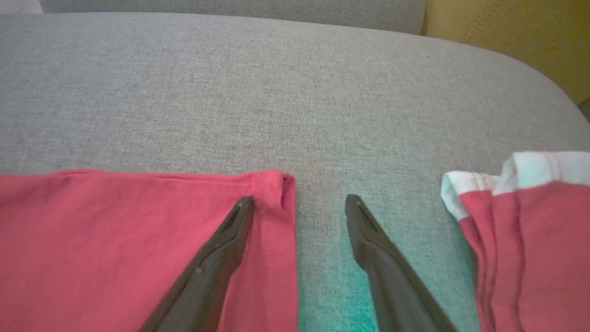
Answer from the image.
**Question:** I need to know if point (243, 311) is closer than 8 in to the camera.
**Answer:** Yep.

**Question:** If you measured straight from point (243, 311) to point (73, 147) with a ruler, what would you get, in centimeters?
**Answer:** 11.7 cm.

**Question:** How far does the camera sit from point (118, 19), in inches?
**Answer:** 6.6 in.

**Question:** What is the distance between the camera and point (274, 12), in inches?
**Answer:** 10.9 in.

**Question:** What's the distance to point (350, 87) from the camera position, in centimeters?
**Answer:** 14.8 cm.

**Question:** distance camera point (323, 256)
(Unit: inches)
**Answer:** 4.0 in.

